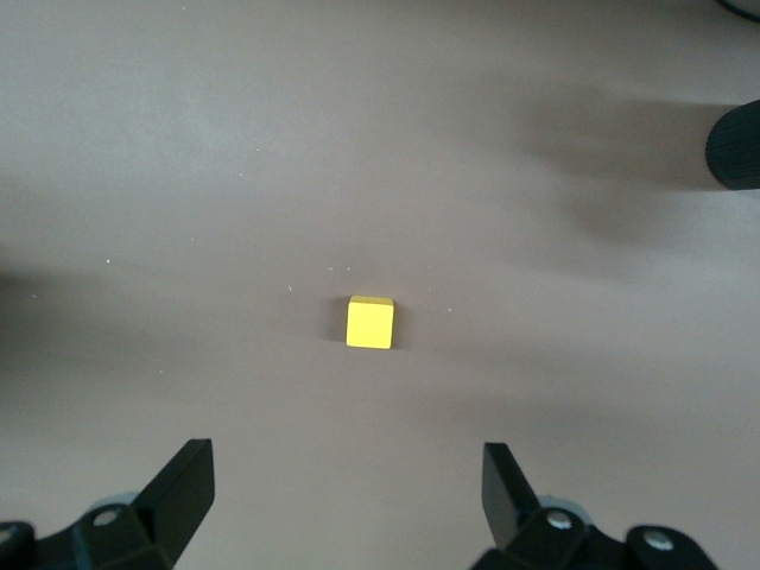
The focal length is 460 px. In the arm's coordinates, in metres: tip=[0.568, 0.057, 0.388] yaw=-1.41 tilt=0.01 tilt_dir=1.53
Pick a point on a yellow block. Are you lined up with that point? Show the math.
Yellow block: pixel (371, 314)
Going straight down, the gripper lands at: (372, 305)
Offset right in the picture ≈ -0.003 m
Offset up in the picture ≈ -0.010 m
Picture right, in the arm's axes = (cos(yaw), sin(yaw)) = (cos(-1.41), sin(-1.41)) = (0.160, -0.987)
Picture up, in the arm's axes = (-sin(yaw), cos(yaw)) = (0.987, 0.160)
Move = offset right × picture right + offset up × picture up = -0.003 × (0.160, -0.987) + (-0.010) × (0.987, 0.160) = (-0.010, 0.001) m
Target = tip + move = (0.568, 0.057) + (-0.010, 0.001) = (0.558, 0.058) m
Length of the move = √((-0.010)² + 0.001²) = 0.010 m
Lined up (within 0.02 m)? 0.010 < 0.02, so yes
